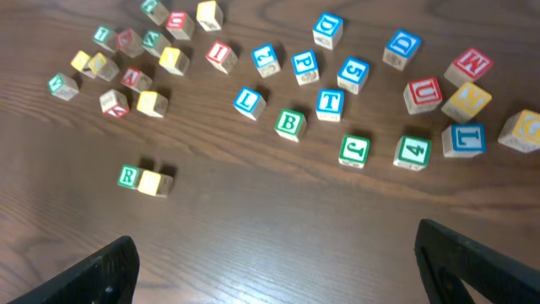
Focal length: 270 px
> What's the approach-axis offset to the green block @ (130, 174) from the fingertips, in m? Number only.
0.269
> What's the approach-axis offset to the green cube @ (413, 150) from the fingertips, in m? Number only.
0.203
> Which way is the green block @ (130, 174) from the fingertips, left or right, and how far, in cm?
left: 19.9
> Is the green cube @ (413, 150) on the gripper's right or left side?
right
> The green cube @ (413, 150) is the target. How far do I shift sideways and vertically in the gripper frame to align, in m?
right: 0.160 / down: 0.054
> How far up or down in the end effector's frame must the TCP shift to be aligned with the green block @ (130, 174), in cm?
down: 12.3
